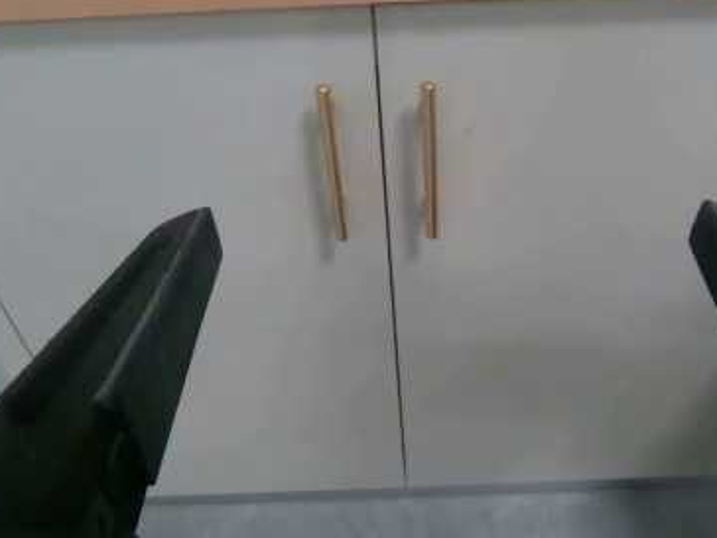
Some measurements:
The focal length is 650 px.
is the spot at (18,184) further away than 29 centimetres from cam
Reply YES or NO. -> YES
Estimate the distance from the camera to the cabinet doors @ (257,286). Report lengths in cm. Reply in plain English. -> 64.6 centimetres from the camera.
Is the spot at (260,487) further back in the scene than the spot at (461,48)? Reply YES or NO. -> YES
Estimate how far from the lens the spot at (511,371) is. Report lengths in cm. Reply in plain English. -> I'd estimate 71.8 centimetres.
